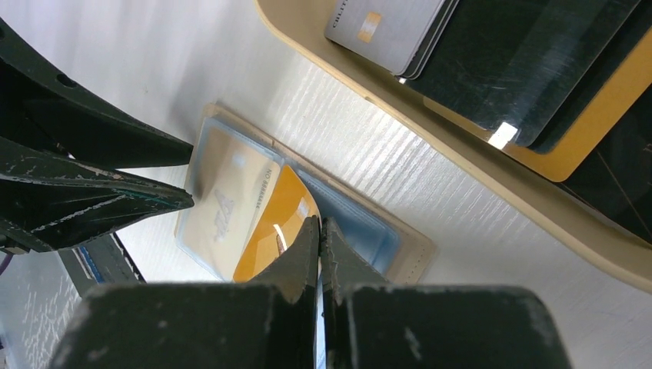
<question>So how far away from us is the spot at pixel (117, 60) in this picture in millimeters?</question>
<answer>284 millimetres</answer>
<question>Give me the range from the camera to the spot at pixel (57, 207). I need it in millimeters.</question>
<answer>178 millimetres</answer>
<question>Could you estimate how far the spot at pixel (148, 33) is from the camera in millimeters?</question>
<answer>252 millimetres</answer>
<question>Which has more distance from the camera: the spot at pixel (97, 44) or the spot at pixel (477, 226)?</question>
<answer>the spot at pixel (97, 44)</answer>
